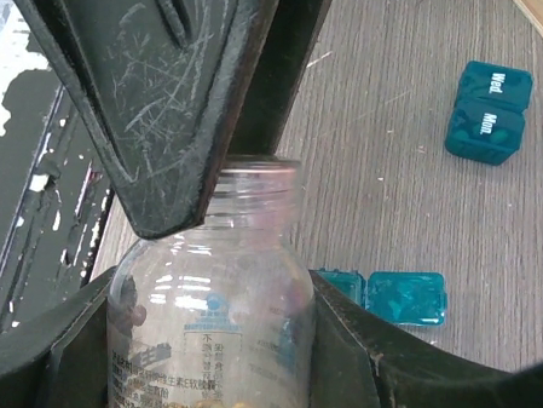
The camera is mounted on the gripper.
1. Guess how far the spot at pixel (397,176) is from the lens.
The z-distance from the camera to the spot at pixel (397,176) is 12.4 in.
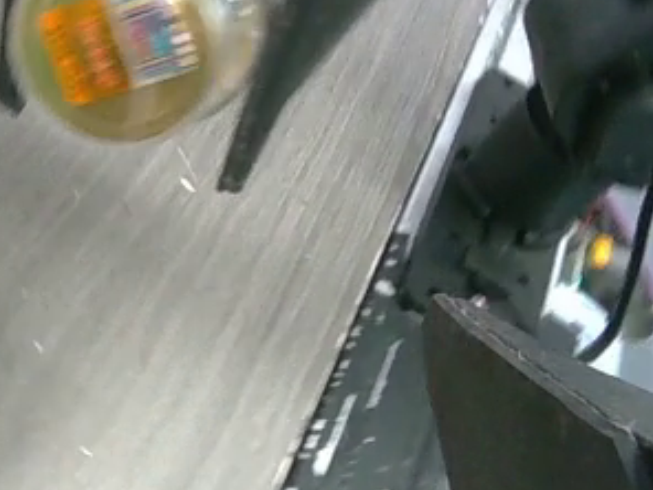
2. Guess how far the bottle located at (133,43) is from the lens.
The z-distance from the camera to the bottle located at (133,43) is 6.0 in.
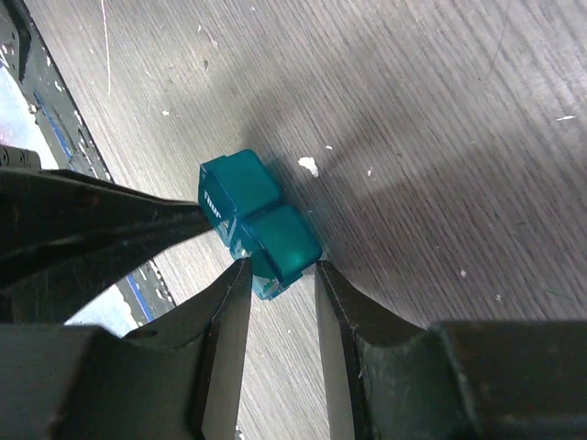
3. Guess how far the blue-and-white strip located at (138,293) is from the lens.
The z-distance from the camera to the blue-and-white strip located at (138,293) is 13.0 in.
